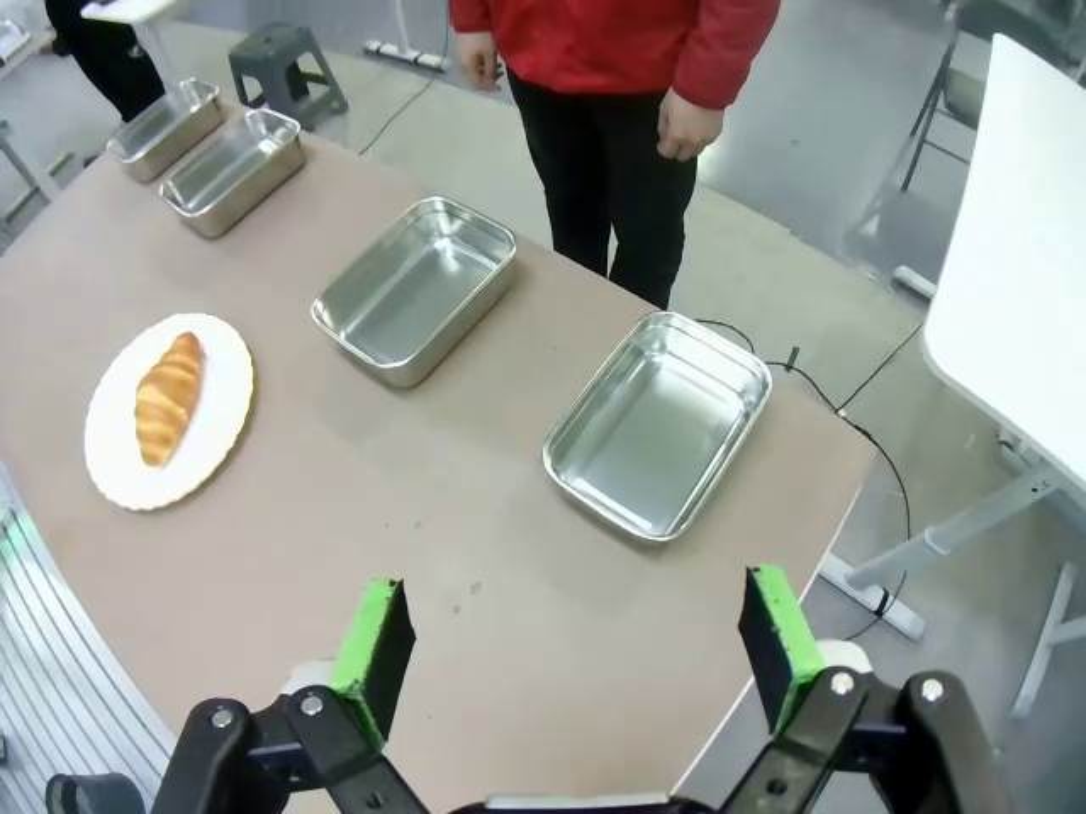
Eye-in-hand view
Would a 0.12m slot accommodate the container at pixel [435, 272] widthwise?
nope

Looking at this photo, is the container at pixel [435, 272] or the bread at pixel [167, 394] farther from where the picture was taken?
The container is farther.

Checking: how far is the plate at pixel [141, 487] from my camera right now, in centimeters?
Maybe 51.7cm.

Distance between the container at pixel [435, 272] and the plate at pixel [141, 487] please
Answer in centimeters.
It comes to 37.6cm.

